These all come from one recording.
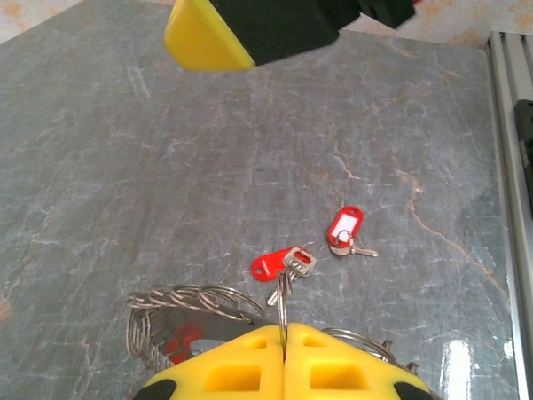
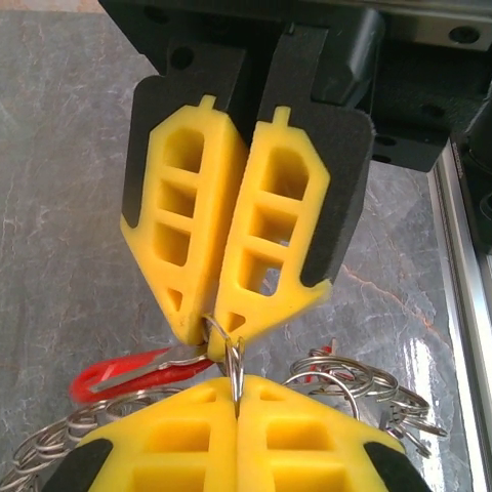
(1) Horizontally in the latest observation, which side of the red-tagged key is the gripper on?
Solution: right
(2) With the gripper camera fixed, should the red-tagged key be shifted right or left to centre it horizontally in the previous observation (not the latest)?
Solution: left
